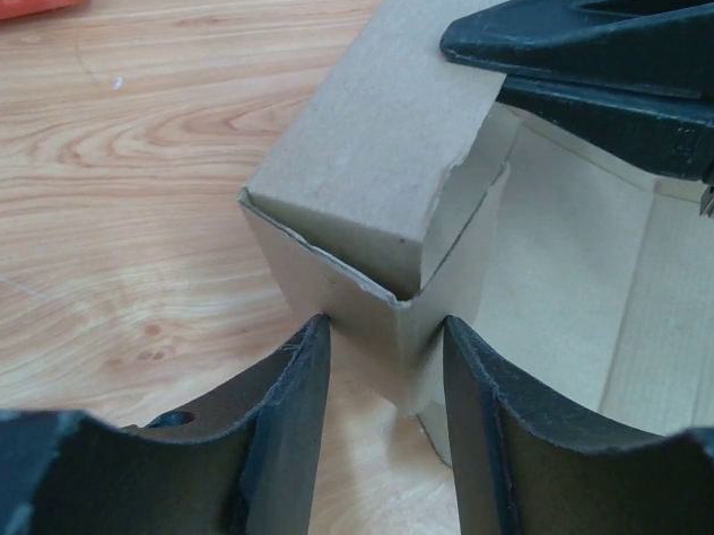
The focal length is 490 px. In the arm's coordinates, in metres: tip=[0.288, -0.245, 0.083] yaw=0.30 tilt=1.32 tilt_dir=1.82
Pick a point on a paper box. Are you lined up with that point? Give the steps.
Paper box: at (435, 210)
Going straight down, the gripper lands at: (384, 325)
Gap right in the image ≈ 0.003 m
Gap up in the image ≈ 0.013 m
Image right, in the arm's axes = (cos(yaw), sin(yaw)) = (cos(0.30), sin(0.30)) = (0.955, 0.296)
Image up, in the arm's axes = (-sin(yaw), cos(yaw)) = (-0.296, 0.955)
Move = gap right × image right + gap up × image up = 0.003 × (0.955, 0.296) + 0.013 × (-0.296, 0.955) = (-0.001, 0.013) m
New position = tip + move = (0.288, -0.245) + (-0.001, 0.013) = (0.287, -0.232) m
Length of the move = √((-0.001)² + 0.013²) = 0.013 m
Lined up (within 0.02 m)? 0.013 < 0.02, so yes
